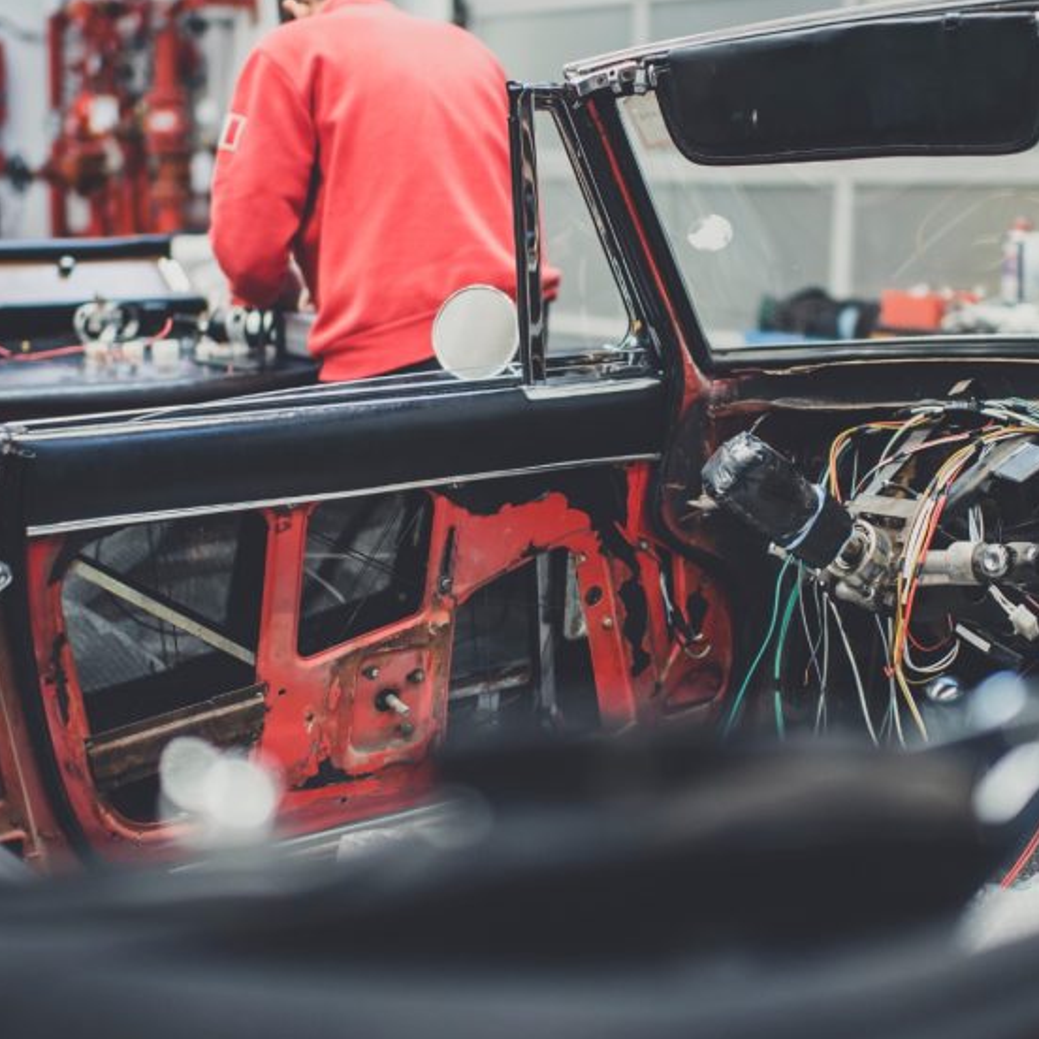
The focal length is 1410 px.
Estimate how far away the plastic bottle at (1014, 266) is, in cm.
543.8
